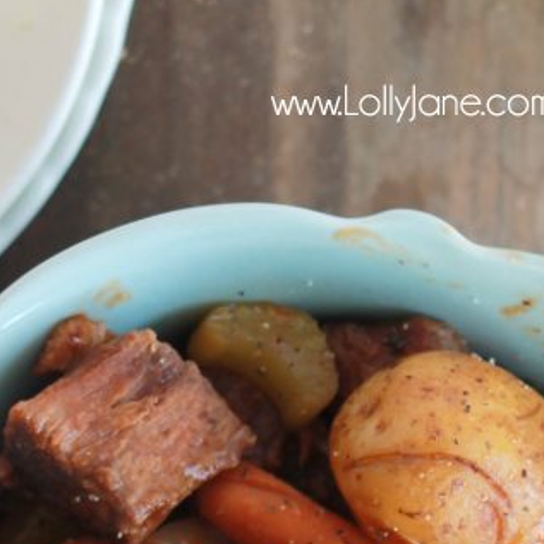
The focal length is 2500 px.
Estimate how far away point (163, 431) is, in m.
0.432
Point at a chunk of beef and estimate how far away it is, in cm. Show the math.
Position in the image: (122, 436)
Edge pixels: (7, 464), (232, 412)
Apparent size = sqrt((232 - 7)**2 + (464 - 412)**2) = 231 px
Real size ~ 4.0 cm
Depth = focal length * real size / apparent size = 2500 * 4.0 / 231 = 43.3 cm
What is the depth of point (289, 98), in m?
0.525
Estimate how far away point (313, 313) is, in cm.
46.1
